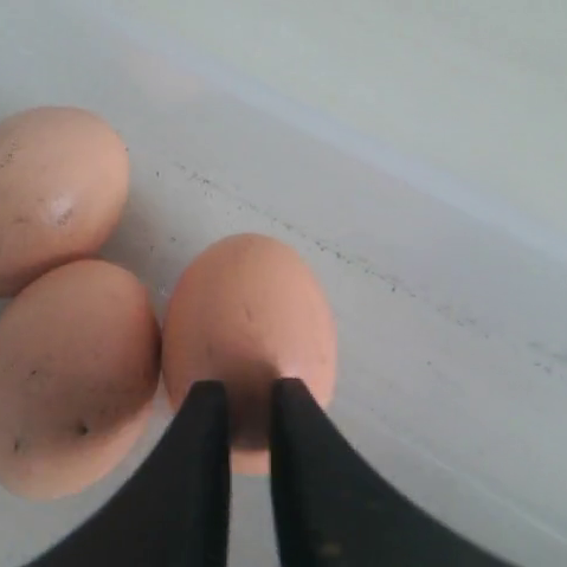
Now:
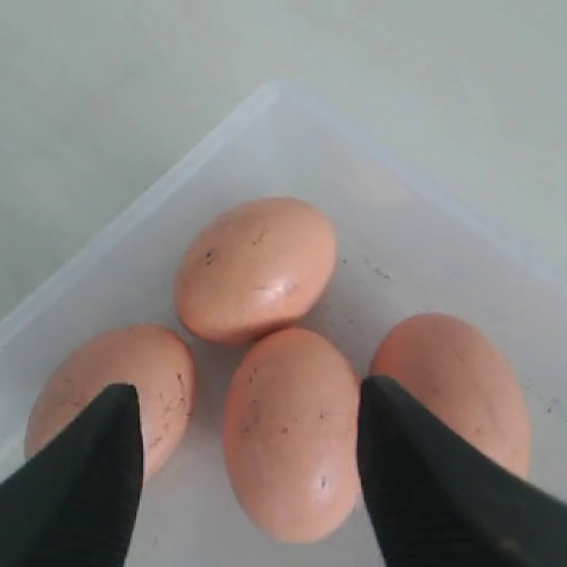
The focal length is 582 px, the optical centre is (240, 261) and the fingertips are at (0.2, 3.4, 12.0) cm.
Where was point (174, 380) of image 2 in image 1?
out of view
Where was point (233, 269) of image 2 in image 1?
out of view
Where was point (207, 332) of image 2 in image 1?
out of view
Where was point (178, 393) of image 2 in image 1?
out of view
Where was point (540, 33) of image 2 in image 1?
out of view
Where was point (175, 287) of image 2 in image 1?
out of view
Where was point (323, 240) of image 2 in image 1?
[100, 151]
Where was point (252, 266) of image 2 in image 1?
[6, 197]
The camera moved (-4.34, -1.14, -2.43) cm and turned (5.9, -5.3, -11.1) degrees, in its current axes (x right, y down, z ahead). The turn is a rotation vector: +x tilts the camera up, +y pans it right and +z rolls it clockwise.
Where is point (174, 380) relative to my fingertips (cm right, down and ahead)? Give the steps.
In image 1: out of view, so can't triangulate
Estimated depth ≈ 16.7 cm
Right of the camera = (x - centre x) * depth / focal length = (174 - 240) * 16.7 / 582 = -1.9 cm
Down from the camera = (y - centre y) * depth / focal length = (380 - 261) * 16.7 / 582 = 3.4 cm
Offset = (right, down, depth) - fingertips = (-1.9, 3.4, 16.7) - (0.2, 3.4, 12.0) = (-2.1, 0.0, 4.7) cm
Between the fingers? no
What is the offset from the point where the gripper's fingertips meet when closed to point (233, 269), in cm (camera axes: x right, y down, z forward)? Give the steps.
In image 1: out of view, so can't triangulate
Estimated depth ≈ 17.0 cm
Right of the camera = (x - centre x) * depth / focal length = (233 - 240) * 17.0 / 582 = -0.2 cm
Down from the camera = (y - centre y) * depth / focal length = (269 - 261) * 17.0 / 582 = 0.2 cm
Offset = (right, down, depth) - fingertips = (-0.2, 0.2, 17.0) - (0.2, 3.4, 12.0) = (-0.4, -3.2, 5.0) cm
Between the fingers? no
